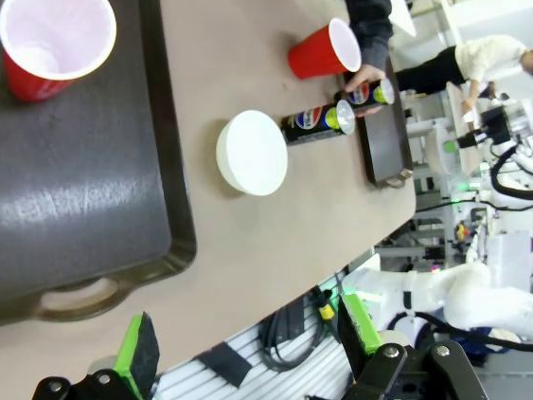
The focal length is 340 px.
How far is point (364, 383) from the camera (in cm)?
7.6
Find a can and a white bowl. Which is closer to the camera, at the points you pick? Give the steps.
Can: at (319, 122), depth: about 49.5 cm
White bowl: at (252, 146), depth: about 44.5 cm
Comparison: 44.5 < 49.5
Closer: white bowl
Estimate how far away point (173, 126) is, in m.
0.39
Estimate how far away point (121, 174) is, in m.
0.37
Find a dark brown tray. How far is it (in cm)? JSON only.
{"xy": [58, 193], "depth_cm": 31.6}
